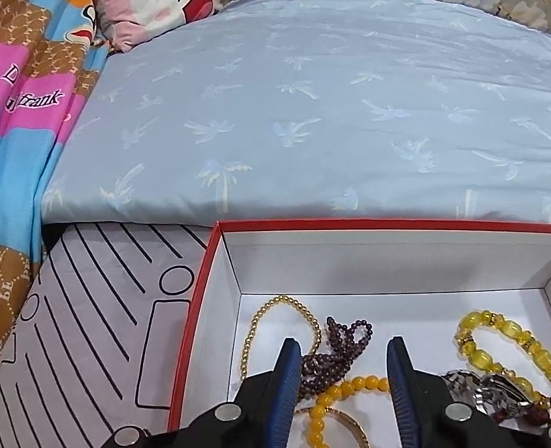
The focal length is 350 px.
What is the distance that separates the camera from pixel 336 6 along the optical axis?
0.70 m

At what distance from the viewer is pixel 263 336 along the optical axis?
19.8cm

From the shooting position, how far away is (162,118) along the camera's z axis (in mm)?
337

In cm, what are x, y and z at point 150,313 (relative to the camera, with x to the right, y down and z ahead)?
(-8.7, 5.7, 21.8)

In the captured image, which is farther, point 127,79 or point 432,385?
point 127,79

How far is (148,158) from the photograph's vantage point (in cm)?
28.4

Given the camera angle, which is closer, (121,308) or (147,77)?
(121,308)

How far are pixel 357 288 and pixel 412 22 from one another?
667 millimetres

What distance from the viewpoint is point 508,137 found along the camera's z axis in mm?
280

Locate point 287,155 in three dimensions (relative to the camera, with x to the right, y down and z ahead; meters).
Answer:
(0.008, -0.054, 0.268)

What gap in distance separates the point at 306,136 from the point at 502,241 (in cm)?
17.9

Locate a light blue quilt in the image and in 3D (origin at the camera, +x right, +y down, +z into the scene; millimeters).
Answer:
(342,117), at (60, -100, 308)

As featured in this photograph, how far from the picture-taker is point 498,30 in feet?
2.03

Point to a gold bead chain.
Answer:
(253, 330)

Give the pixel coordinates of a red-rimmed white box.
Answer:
(230, 263)

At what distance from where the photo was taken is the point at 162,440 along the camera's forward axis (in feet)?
0.24

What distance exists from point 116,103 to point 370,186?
0.34 metres

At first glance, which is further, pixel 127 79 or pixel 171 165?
pixel 127 79

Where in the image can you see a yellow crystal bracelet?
(505, 336)

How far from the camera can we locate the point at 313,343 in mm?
192

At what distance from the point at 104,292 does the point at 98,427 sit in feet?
0.33
